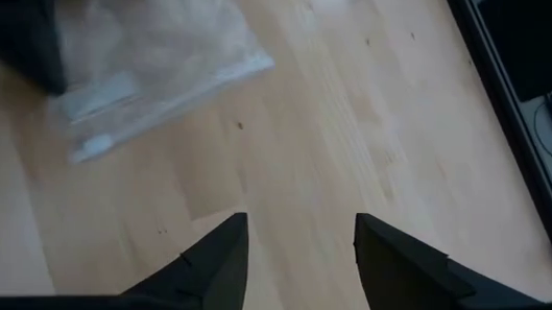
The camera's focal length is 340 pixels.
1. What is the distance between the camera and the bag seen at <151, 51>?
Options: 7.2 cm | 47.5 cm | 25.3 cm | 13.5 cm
25.3 cm
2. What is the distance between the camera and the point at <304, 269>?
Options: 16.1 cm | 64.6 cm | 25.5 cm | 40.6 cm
25.5 cm
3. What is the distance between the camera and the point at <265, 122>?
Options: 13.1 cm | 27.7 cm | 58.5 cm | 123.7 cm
27.7 cm
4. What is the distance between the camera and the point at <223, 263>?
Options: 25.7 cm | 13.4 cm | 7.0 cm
7.0 cm
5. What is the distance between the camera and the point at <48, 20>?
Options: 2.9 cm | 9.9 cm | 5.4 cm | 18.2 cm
18.2 cm
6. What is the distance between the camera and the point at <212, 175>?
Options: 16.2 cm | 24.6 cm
24.6 cm
